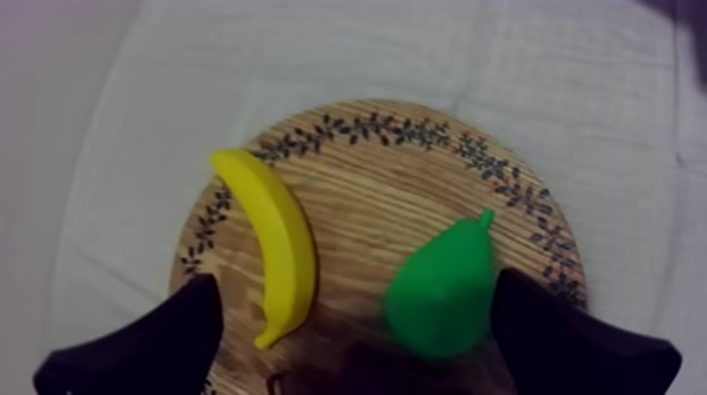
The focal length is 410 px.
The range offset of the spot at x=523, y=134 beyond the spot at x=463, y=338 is 6.4 cm.
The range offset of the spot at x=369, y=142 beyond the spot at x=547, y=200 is 5.3 cm.
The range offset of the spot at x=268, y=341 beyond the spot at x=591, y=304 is 4.8 cm.
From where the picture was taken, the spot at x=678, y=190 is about 23.2 cm away.
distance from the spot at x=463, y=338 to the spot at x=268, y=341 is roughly 15.0 cm
